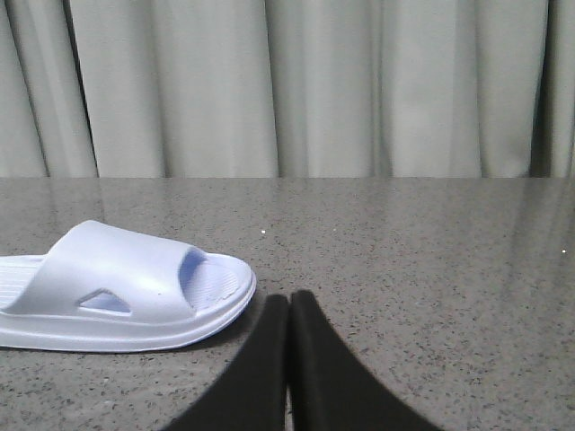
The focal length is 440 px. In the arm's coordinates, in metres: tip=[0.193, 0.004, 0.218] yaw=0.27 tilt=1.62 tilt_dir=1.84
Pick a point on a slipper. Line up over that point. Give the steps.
Slipper: at (118, 296)
Going straight down, the gripper lands: below the picture
Gap right in the picture ≈ -0.104 m
Gap up in the picture ≈ 0.134 m
Picture right, in the arm's axes = (cos(yaw), sin(yaw)) = (cos(0.27), sin(0.27)) = (0.964, 0.267)
Picture up, in the arm's axes = (-sin(yaw), cos(yaw)) = (-0.267, 0.964)
Move = gap right × picture right + gap up × picture up = -0.104 × (0.964, 0.267) + 0.134 × (-0.267, 0.964) = (-0.136, 0.101) m
Target = tip + move = (0.193, 0.004) + (-0.136, 0.101) = (0.057, 0.105) m
Length of the move = √((-0.136)² + 0.101²) = 0.169 m
Lined up before the move (within 0.02 m)? 0.169 ≥ 0.02, so no
